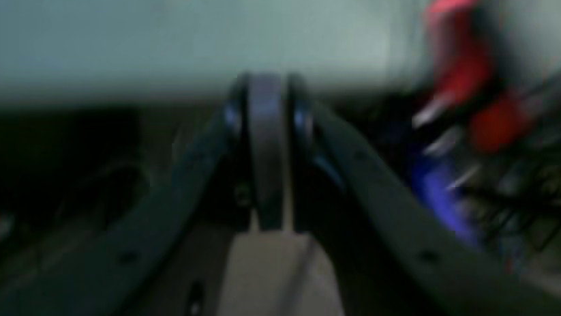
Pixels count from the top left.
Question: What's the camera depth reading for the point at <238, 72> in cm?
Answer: The point at <238, 72> sits about 17.3 centimetres away.

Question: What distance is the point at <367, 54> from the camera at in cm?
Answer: The point at <367, 54> sits about 18.5 centimetres away.

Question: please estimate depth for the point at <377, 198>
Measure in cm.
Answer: Somewhere near 7.0 centimetres.

